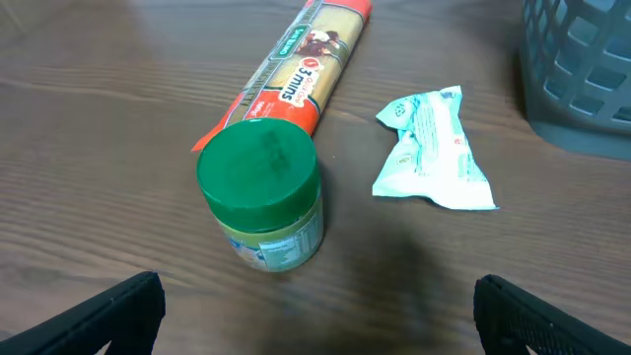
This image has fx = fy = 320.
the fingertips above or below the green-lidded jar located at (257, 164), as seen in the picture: below
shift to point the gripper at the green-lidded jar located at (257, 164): left by 3.1cm, up by 0.3cm
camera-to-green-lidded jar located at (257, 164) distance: 17.1cm
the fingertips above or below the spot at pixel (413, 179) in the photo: below
